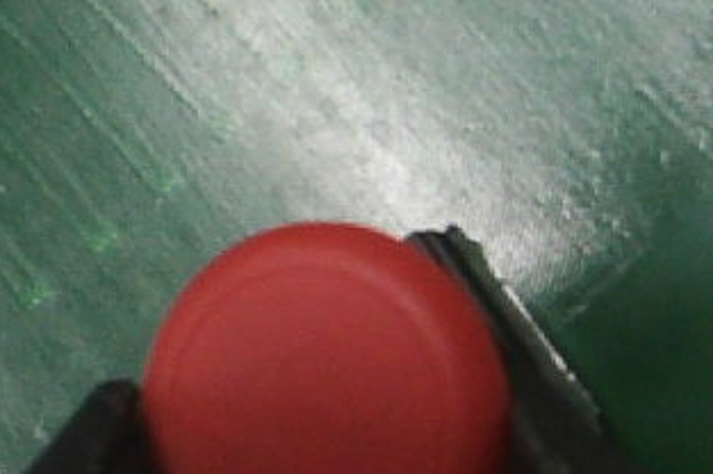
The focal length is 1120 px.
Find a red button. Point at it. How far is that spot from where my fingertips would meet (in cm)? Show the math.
Where the fingertips would meet: pixel (338, 463), depth ≈ 11.7 cm
Red button: pixel (329, 393), depth ≈ 10.6 cm
Forward = object depth - fingertip depth = 10.6 - 11.7 = -1.1 cm
Right of the fingertips ≈ -0.1 cm
Down from the fingertips ≈ -1.0 cm
Distance = sqrt(forward^2 + right^2 + down^2) = sqrt((-1.1)^2 + (-0.1)^2 + (-1.0)^2) = 1.5 cm
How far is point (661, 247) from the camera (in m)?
0.180
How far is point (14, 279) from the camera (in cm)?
19.9
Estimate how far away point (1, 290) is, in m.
0.199
